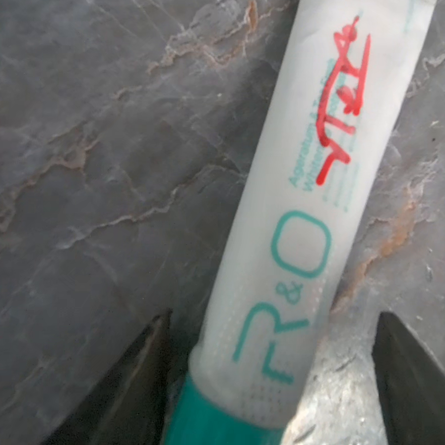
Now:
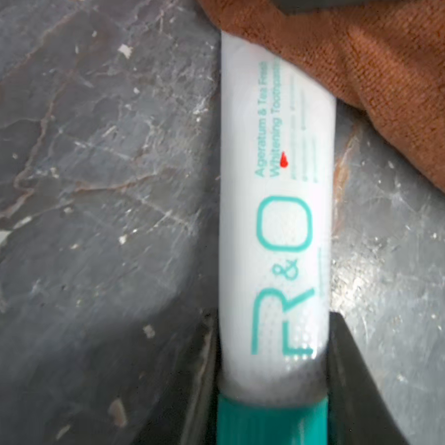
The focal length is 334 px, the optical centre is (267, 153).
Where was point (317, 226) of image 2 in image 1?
moved
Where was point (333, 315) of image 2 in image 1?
moved
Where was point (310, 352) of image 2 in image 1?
moved
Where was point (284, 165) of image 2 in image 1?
moved
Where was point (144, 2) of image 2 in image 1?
out of view
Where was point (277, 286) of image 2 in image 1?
moved
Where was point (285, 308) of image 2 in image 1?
moved
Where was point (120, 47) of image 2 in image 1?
out of view
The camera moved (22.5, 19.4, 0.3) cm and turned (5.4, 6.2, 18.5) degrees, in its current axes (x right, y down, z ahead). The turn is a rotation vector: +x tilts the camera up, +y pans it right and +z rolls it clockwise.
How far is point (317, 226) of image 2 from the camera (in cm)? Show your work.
Match in image 1: it moved, so can't triangulate
Depth ≈ 8.9 cm
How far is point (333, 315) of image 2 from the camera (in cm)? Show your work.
Match in image 1: it moved, so can't triangulate
Depth ≈ 9.1 cm
